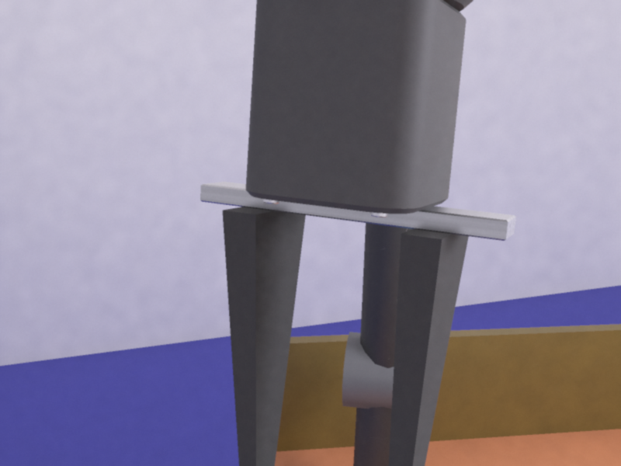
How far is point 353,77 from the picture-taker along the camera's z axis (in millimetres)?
202

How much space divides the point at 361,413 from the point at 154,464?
1.707 meters

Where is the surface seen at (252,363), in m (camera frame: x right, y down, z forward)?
(-0.019, 0.043, 0.244)

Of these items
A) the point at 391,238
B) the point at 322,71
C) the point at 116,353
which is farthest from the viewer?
the point at 116,353

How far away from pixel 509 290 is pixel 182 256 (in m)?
1.741

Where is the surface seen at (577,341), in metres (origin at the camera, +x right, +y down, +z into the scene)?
(0.359, 0.145, 1.004)

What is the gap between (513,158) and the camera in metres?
3.656

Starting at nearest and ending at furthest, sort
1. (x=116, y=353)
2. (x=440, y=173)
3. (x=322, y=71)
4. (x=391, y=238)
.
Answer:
(x=322, y=71)
(x=440, y=173)
(x=391, y=238)
(x=116, y=353)

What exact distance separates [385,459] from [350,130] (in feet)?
2.139

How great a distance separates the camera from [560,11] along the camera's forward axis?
3541 mm

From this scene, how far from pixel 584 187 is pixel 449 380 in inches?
125.00

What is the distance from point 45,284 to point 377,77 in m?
2.941

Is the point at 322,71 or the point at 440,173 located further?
the point at 440,173

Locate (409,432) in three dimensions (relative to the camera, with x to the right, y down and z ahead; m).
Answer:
(0.030, 0.060, 0.226)

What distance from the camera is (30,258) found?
288.5cm

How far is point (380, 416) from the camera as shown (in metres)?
0.782

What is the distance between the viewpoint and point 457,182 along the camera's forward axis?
11.691 ft

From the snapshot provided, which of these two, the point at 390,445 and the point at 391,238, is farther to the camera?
the point at 391,238

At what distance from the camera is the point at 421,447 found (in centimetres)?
23.5

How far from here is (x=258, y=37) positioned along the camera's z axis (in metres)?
0.214

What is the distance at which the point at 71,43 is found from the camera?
2.743 meters

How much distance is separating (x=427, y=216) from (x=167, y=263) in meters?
2.956

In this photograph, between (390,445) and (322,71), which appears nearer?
(322,71)
